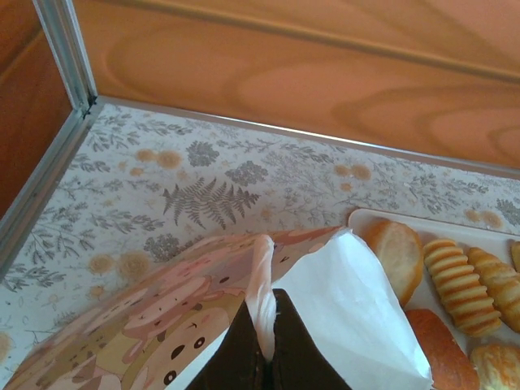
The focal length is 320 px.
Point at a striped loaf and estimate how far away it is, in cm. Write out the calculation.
Location: (465, 298)
Edge pixels: (440, 299), (478, 276)
Size in the image = √((478 - 440)² + (299 - 276)²) = 44 px
Actual size ≈ 6.5 cm
Distance = focal length · actual size / size in the image = 320 · 6.5 / 44 = 47.3 cm
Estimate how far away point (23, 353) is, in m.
0.351
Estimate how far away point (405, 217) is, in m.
0.552
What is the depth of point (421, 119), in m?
0.632
